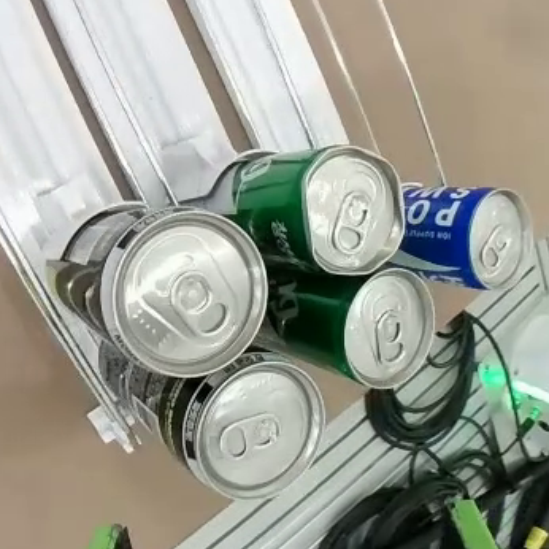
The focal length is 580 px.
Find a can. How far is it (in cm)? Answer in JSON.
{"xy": [468, 238], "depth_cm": 25.3}
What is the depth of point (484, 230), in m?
0.259
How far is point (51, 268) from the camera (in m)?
0.273
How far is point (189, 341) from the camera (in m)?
0.180
